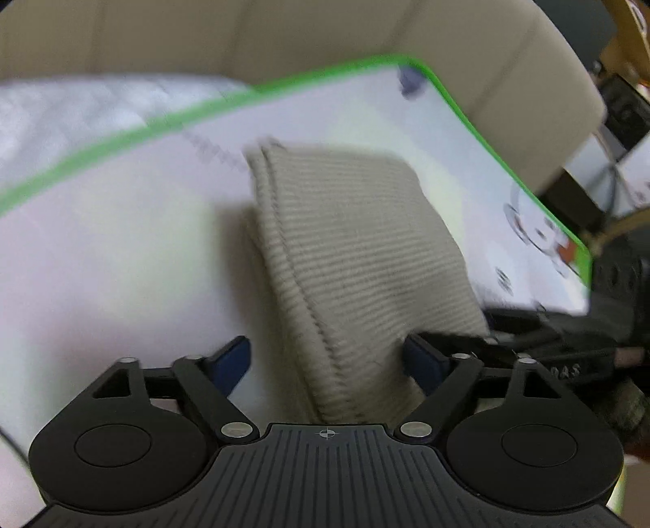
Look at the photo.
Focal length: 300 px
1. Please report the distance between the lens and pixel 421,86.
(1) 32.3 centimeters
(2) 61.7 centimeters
1
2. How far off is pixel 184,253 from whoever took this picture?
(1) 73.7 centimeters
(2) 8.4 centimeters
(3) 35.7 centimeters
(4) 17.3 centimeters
4
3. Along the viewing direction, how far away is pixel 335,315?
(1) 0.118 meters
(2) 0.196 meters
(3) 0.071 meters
1
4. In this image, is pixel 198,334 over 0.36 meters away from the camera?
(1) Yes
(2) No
2
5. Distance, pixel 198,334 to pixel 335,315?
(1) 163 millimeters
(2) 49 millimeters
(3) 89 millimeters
3
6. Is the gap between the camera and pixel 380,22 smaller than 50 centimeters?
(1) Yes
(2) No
1
